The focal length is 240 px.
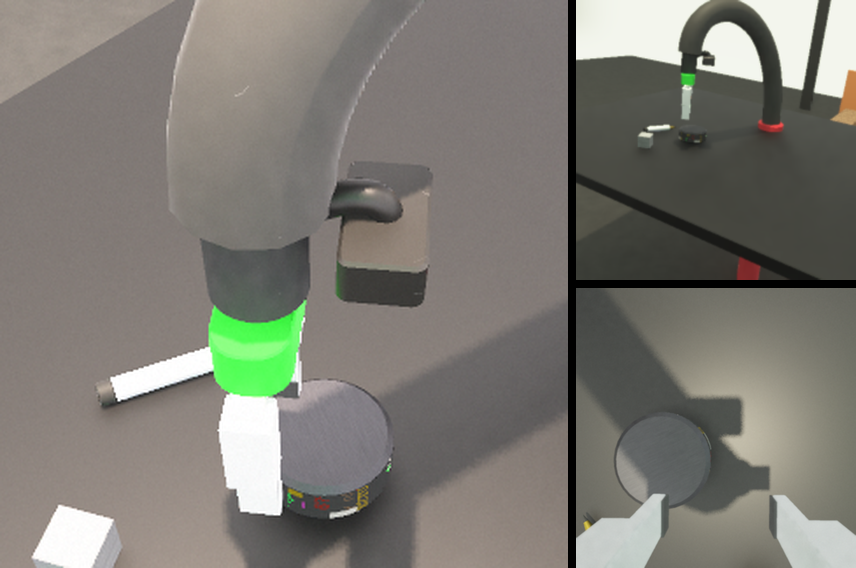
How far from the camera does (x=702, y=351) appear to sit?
9.53 inches

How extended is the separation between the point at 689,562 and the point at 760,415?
16.3cm

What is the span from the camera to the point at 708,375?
0.793ft

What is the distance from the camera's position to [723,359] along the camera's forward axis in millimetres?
242

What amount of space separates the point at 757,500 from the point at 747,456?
0.045 metres

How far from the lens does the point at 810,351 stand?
0.240 m

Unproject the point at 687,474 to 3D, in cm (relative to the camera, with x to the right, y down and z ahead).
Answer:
(-2.5, 4.0, 20.7)

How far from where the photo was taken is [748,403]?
0.791 ft

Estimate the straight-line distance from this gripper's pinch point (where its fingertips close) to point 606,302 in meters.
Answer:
0.230

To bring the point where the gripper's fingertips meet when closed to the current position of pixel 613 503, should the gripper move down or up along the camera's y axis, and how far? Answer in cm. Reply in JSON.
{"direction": "down", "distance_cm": 2.5}

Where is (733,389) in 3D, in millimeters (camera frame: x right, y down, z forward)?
(18, -39, 241)

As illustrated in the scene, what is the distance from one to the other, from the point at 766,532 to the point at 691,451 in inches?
4.52

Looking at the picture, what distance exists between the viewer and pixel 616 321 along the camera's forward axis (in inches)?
9.59

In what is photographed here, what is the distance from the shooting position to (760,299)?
241mm

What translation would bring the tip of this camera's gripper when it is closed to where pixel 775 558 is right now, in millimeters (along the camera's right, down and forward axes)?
(57, 78, 90)

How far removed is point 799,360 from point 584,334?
0.217 m

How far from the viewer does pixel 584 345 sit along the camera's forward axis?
24.4 centimetres

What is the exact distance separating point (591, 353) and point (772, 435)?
199 mm

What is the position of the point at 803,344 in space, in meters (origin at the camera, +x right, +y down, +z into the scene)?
(0.087, -0.082, 0.240)

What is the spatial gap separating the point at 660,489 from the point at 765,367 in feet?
0.498

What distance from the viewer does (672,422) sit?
207 millimetres

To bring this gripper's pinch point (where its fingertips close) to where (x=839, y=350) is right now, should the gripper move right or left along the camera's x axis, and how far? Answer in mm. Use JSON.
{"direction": "right", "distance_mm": 120}
